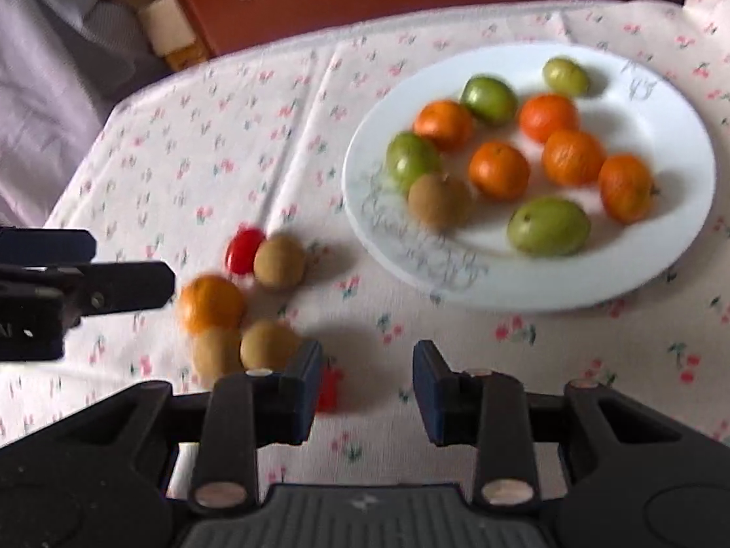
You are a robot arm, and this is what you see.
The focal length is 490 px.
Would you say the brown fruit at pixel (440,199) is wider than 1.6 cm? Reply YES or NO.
YES
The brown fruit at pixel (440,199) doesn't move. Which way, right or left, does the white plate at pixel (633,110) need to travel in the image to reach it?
left
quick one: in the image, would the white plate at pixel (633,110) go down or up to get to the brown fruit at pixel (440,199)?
down
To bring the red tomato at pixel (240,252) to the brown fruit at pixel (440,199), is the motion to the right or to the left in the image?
right
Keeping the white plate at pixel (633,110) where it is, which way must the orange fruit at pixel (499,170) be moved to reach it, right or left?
right
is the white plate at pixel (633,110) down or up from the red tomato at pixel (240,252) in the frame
up
